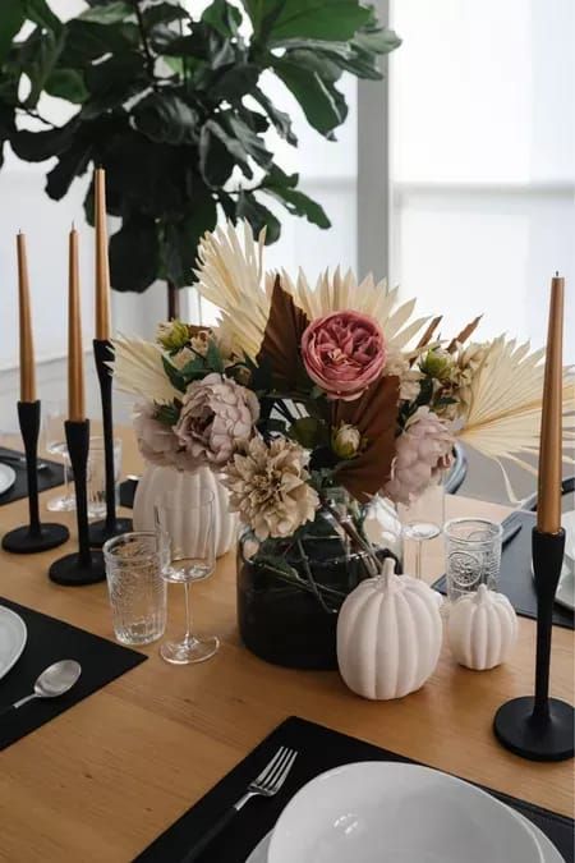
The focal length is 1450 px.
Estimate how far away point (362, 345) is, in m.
1.374
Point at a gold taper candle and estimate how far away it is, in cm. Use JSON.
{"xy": [552, 417], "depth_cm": 134.3}
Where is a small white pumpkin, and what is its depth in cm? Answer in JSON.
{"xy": [389, 636], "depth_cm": 144.2}
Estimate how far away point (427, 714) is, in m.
1.450
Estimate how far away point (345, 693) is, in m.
1.488
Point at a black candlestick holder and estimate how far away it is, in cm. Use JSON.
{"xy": [107, 434], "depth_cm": 184.5}
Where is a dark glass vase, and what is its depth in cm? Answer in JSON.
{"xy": [298, 597], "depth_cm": 151.9}
